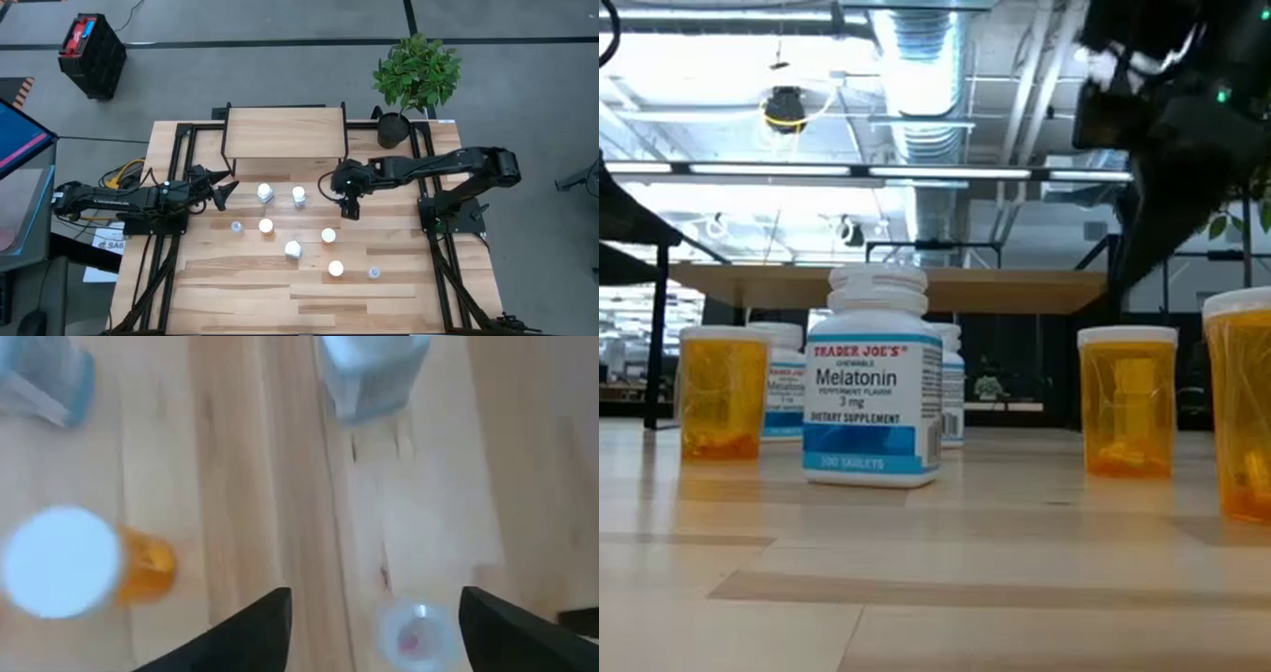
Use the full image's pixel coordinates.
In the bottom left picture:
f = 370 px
Q: If the hand keeps moving straight where it points, how far until the fingertips are level with the orange bottle at (75,562)? (Unit: cm) Round it.
A: 3 centimeters
Q: Please say if the orange bottle at (75,562) is on the left or right of the tool.
A. right
B. left
A: B. left
